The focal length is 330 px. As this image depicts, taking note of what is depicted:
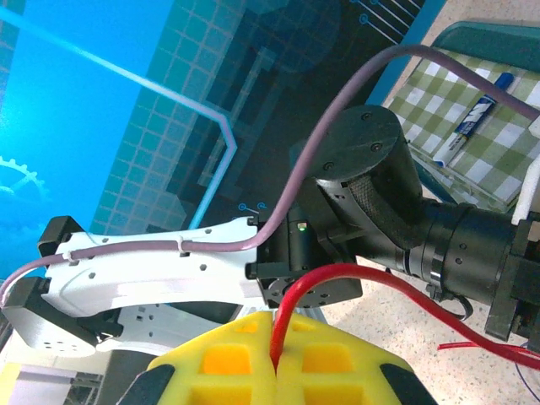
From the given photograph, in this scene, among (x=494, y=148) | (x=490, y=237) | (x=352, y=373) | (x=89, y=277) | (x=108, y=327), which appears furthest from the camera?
(x=494, y=148)

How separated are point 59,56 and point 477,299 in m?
0.658

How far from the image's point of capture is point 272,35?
598 mm

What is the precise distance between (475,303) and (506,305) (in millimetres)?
230

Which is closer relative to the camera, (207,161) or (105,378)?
(105,378)

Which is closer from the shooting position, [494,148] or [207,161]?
[494,148]

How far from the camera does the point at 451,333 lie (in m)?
0.363

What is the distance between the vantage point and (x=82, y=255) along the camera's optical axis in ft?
0.857

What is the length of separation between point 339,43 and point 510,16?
275 mm

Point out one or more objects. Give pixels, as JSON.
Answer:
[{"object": "red wire", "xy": [283, 316]}]

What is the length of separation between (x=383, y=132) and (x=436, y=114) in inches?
14.87

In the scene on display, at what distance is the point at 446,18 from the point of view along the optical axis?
55.1cm

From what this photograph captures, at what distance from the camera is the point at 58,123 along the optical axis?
582 millimetres

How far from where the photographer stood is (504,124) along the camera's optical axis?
15.23 inches

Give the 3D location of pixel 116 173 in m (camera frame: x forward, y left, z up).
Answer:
(0.644, 0.304, 0.064)

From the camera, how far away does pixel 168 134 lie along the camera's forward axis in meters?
0.632

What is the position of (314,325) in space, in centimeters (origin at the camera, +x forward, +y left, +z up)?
(7.9, -1.0, -2.9)

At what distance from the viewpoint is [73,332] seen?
26.8 centimetres
